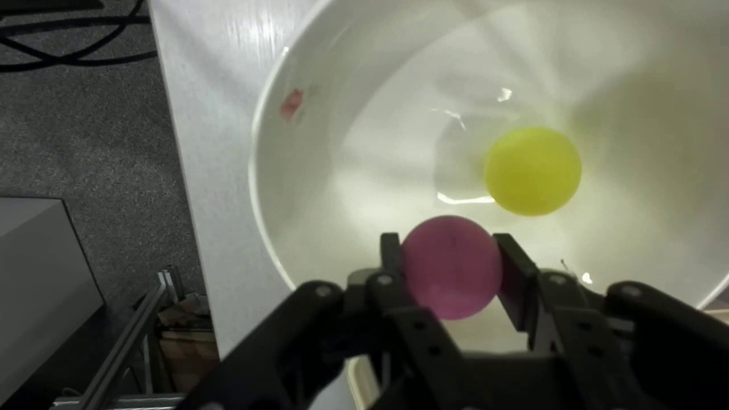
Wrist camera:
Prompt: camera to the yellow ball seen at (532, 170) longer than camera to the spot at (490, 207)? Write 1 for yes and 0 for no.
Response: 0

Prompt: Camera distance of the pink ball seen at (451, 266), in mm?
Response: 148 millimetres

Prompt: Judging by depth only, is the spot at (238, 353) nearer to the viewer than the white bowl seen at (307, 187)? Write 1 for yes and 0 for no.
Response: 1

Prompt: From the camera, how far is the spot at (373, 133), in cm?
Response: 19.4 centimetres

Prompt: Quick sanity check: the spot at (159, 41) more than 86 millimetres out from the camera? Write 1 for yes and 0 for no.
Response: 1

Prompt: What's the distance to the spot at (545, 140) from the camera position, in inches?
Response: 6.8 inches

